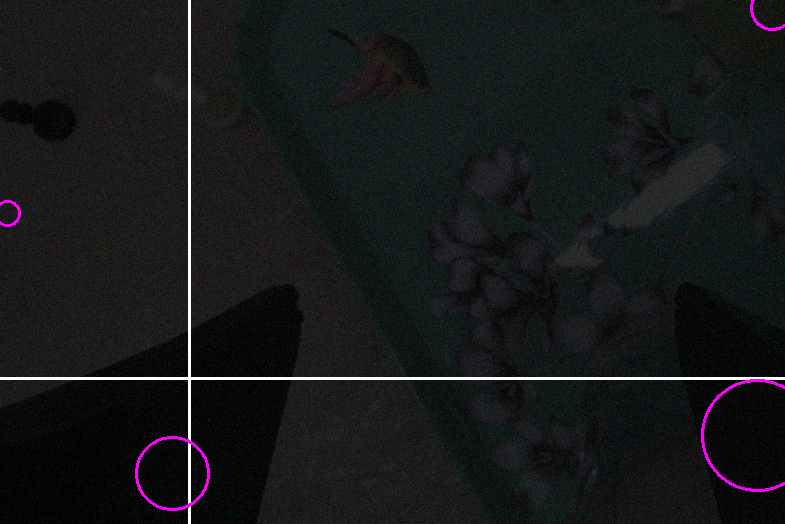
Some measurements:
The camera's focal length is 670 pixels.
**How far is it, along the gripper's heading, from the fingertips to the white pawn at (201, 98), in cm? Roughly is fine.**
16

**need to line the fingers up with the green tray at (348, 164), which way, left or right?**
left

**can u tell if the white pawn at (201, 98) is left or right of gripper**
left

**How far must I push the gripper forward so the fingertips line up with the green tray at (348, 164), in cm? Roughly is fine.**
15

